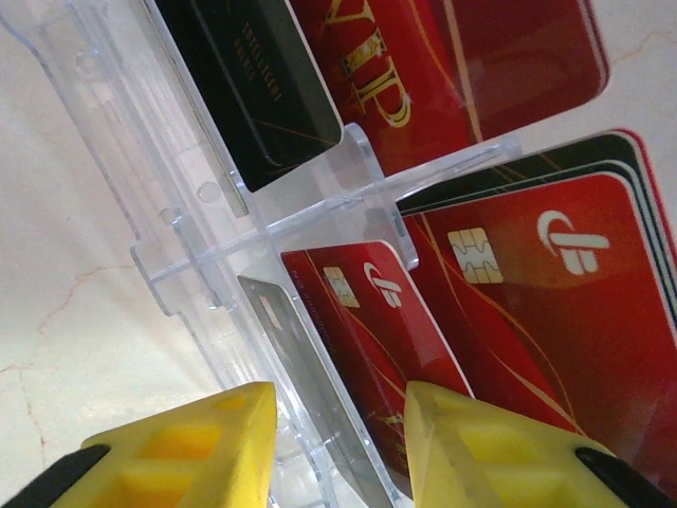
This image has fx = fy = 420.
Between the spot at (519,168) and the red credit card located at (369,319), the more distant from the lens is the red credit card located at (369,319).
The z-distance from the camera to the spot at (476,212) is 0.073 m.
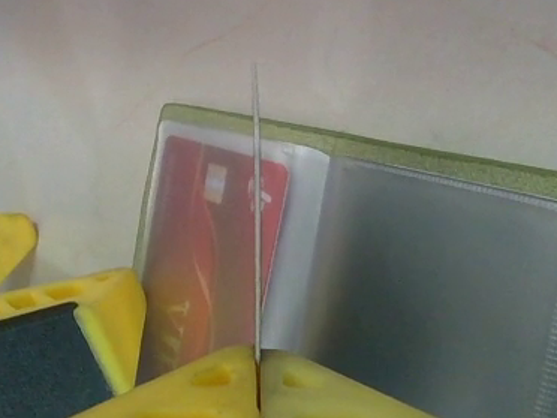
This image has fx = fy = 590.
Between the spot at (32,391) and the red credit card located at (202,244), the more distant from the lens is the red credit card located at (202,244).
The z-distance from the camera to the spot at (192,59) is 0.196 m.
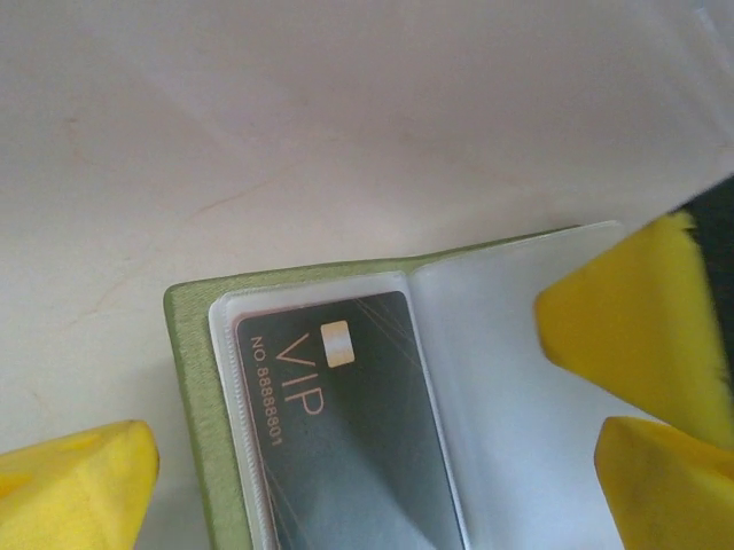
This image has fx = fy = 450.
Between the table located at (344,139) and the spot at (142,173), the more distant from the lens is the table located at (344,139).
The z-distance from the camera to the spot at (233,63) is 0.153 m.
